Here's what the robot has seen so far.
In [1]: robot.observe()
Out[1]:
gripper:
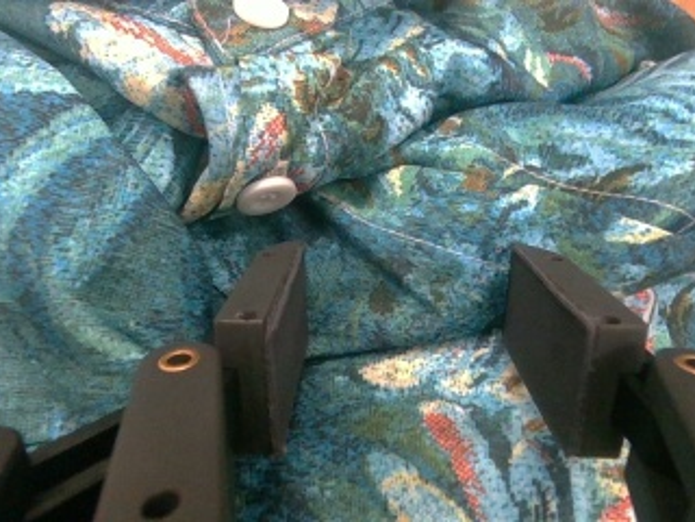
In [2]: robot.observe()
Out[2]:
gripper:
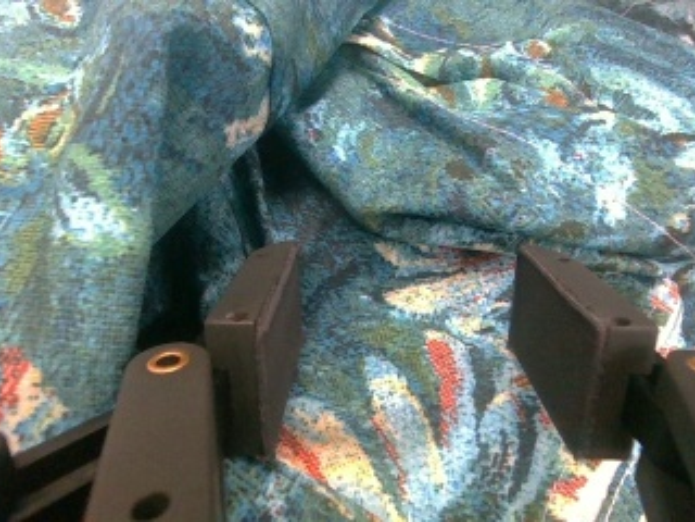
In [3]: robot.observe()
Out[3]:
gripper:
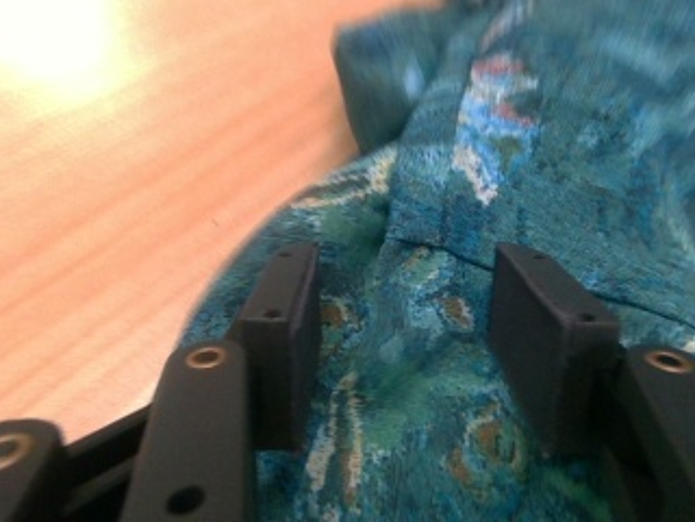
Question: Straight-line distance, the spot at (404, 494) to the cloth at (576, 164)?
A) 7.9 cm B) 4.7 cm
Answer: A) 7.9 cm

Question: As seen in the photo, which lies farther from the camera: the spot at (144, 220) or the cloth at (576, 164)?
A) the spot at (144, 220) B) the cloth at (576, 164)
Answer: A) the spot at (144, 220)

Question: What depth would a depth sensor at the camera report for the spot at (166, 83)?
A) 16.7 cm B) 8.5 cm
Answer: A) 16.7 cm

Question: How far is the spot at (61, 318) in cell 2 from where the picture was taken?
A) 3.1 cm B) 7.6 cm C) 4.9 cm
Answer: B) 7.6 cm

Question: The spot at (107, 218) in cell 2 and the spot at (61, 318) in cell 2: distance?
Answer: 1.8 cm

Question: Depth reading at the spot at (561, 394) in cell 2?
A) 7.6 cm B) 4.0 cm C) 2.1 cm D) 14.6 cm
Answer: A) 7.6 cm

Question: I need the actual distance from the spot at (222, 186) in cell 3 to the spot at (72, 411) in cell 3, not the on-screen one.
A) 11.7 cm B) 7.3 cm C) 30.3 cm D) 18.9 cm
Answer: B) 7.3 cm

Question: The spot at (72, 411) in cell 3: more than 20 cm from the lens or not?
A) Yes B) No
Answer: B) No

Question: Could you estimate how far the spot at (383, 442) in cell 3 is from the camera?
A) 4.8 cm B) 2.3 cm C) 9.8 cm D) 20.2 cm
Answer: C) 9.8 cm

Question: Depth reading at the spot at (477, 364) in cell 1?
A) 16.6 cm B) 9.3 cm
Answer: B) 9.3 cm

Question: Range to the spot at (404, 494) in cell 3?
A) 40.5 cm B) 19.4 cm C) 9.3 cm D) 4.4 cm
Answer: C) 9.3 cm

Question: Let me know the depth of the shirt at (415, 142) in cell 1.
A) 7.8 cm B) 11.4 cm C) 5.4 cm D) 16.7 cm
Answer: B) 11.4 cm

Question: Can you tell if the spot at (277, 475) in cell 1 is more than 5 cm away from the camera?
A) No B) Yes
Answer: B) Yes

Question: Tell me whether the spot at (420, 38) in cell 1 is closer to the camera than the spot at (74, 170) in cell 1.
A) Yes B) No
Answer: B) No

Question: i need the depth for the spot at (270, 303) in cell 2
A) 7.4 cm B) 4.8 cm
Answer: A) 7.4 cm

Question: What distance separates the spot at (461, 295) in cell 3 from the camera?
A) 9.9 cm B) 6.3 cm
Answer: A) 9.9 cm

